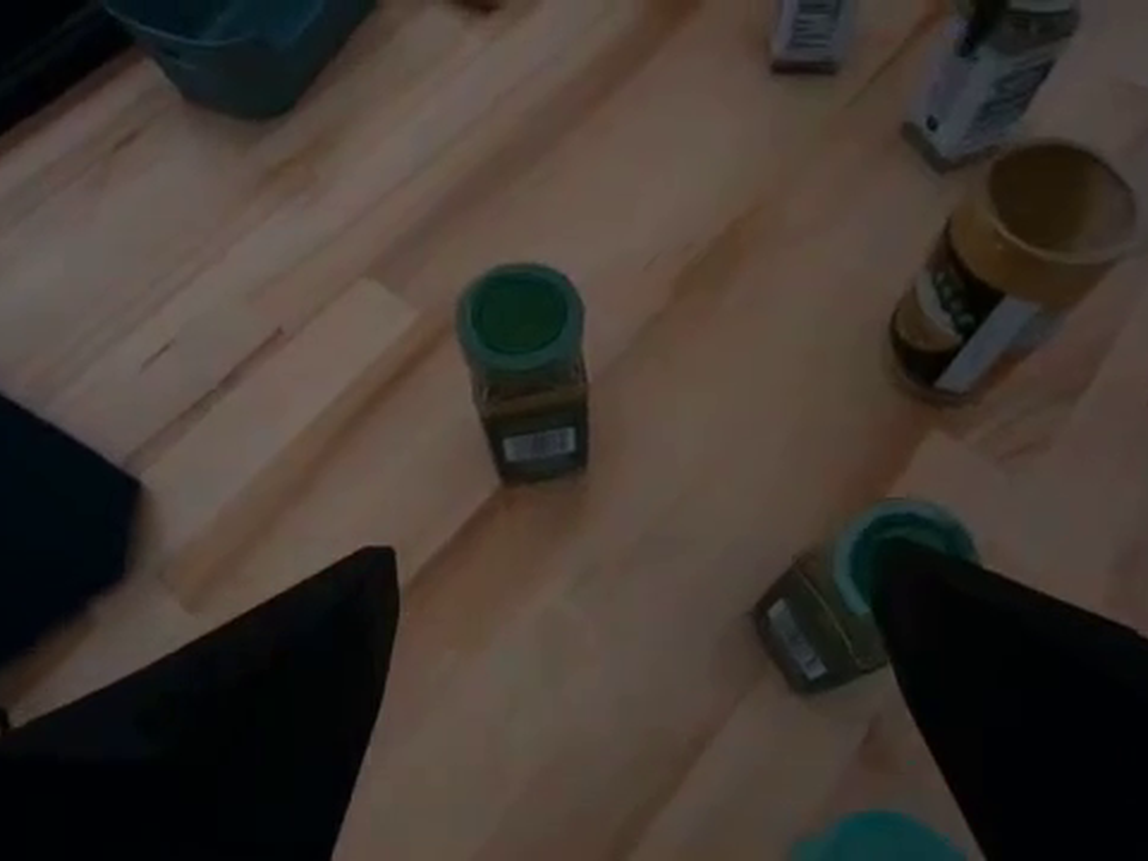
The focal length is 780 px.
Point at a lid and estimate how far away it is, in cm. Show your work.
Location: (522, 302)
Edges: (458, 318), (582, 318)
Size in pixels = 582 - 458 = 124 px
True size ~ 4.3 cm
Distance = focal length * true size / size in pixels = 780 * 4.3 / 124 = 27.0 cm
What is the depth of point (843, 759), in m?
0.308
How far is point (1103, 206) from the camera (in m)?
0.276
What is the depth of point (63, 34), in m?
0.475
